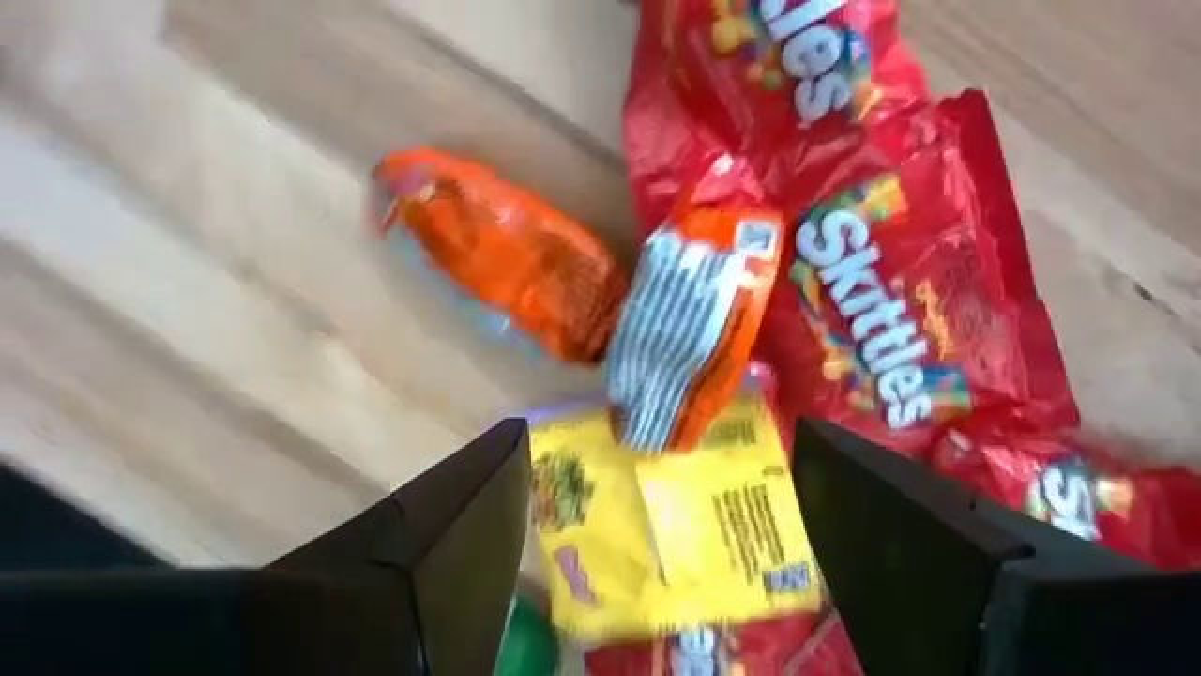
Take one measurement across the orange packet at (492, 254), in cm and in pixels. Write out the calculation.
Physical size ≈ 2.9 cm
Edge pixels: (466, 291), (537, 194)
Apparent size = √((537 - 466)² + (291 - 194)²) = 120 px
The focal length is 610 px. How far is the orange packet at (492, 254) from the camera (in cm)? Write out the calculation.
Depth = focal length × physical size / apparent size = 610 × 2.9 / 120 = 14.7 cm
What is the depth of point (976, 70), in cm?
12.7
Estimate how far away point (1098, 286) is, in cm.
13.8
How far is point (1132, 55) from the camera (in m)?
0.121
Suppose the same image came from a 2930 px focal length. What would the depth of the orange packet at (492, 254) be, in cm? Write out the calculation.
Depth = focal length × physical size / apparent size = 2930 × 2.9 / 120 = 70.8 cm
